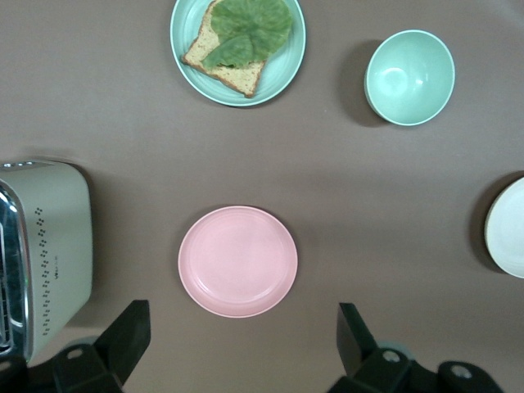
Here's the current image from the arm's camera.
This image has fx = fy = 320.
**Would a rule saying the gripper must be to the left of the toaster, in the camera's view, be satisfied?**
no

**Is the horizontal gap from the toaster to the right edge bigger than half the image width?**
yes

